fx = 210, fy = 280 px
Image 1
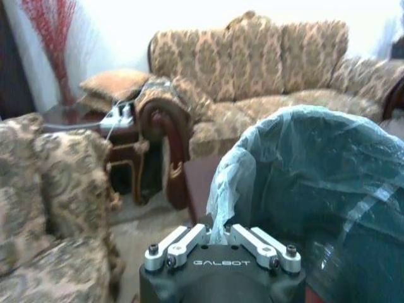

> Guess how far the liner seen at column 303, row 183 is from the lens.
24.8 centimeters
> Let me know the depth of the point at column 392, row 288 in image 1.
20.4 centimeters
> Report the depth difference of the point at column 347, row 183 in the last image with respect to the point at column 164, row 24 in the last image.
-173.2 centimeters
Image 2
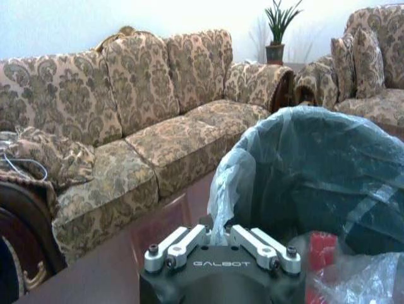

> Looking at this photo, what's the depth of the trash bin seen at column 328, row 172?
24.5 centimeters
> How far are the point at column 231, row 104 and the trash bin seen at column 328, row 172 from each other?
165.5 centimeters
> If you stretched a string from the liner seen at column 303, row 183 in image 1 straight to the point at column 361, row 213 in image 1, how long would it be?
6.2 centimeters
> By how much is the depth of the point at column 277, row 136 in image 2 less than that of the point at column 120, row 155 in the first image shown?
117.3 centimeters
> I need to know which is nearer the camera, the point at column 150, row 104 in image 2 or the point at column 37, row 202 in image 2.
the point at column 37, row 202 in image 2
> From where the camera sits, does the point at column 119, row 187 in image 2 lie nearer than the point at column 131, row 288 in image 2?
no
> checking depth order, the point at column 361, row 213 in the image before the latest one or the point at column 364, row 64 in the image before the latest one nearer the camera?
the point at column 361, row 213 in the image before the latest one
